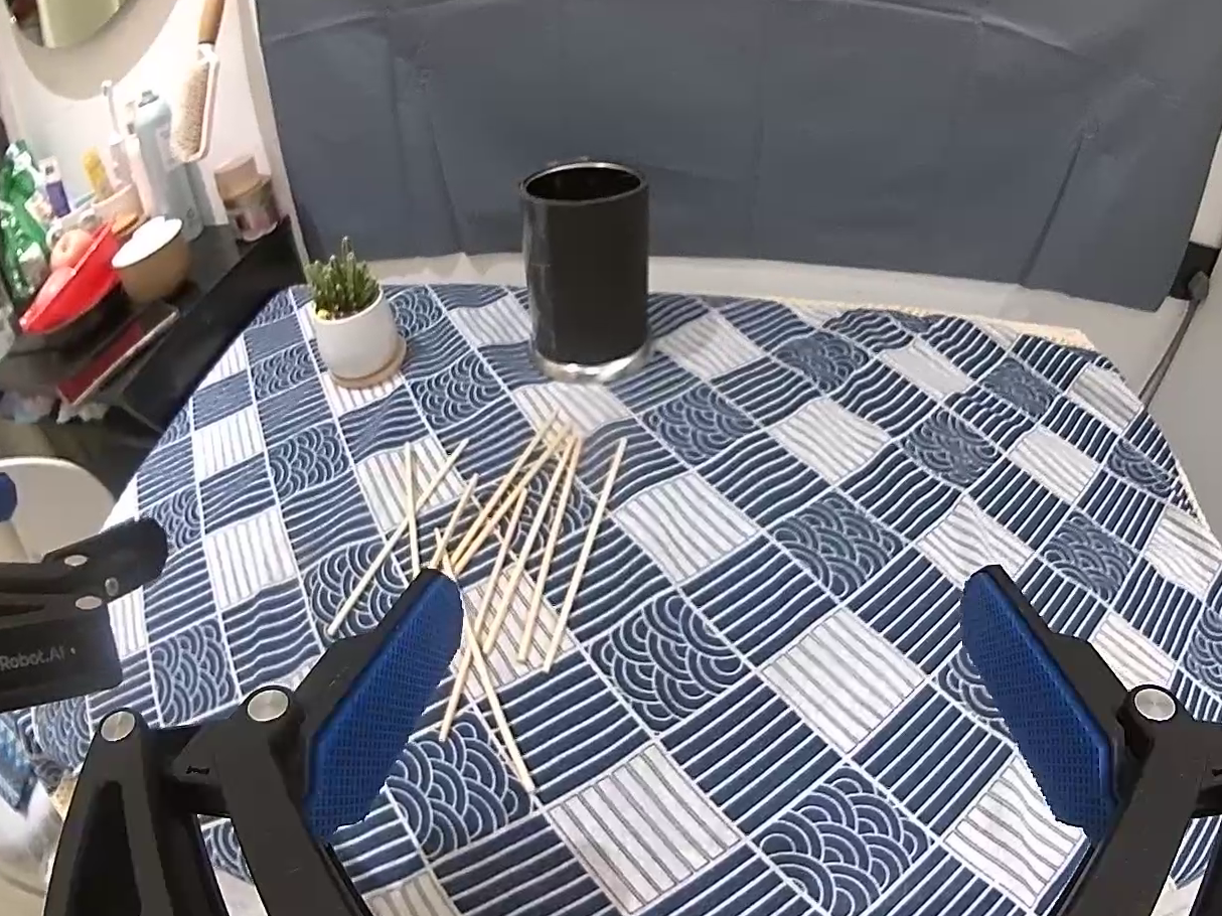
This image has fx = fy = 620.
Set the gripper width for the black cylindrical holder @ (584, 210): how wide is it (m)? ~0.100 meters
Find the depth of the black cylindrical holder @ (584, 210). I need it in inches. ~17.3 inches
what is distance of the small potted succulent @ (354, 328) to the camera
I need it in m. ~0.474 meters
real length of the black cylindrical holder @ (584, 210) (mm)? ~194 millimeters
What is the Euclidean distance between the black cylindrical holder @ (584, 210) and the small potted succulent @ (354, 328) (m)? ~0.230 meters
